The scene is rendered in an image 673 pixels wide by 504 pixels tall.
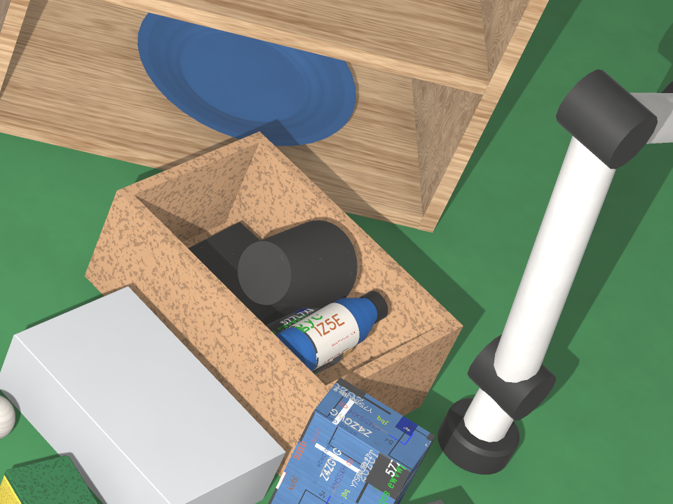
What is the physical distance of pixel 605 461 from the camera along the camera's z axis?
8.558ft

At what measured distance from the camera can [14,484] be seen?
2.276 metres

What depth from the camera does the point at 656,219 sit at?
292.3 centimetres

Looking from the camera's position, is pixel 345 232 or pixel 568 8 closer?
pixel 345 232

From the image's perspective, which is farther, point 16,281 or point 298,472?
point 16,281

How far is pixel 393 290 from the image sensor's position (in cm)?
253.2

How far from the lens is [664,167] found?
2.998 metres

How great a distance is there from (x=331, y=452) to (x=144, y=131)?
554mm

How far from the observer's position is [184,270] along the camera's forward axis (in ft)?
8.010

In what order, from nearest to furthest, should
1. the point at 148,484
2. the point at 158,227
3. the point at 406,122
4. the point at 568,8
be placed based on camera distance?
the point at 148,484, the point at 158,227, the point at 406,122, the point at 568,8

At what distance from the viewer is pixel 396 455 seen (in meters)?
2.271

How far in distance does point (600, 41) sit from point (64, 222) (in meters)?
0.839

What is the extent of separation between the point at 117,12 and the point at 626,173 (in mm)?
616

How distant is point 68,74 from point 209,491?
61.4cm

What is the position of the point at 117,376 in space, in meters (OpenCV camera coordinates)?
(-0.202, 0.115, 2.365)

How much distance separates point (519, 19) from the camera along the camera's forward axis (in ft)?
8.458

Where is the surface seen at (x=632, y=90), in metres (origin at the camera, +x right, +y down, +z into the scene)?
(0.356, -0.194, 3.087)

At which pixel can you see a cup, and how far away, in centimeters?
(299, 267), 243.5 centimeters
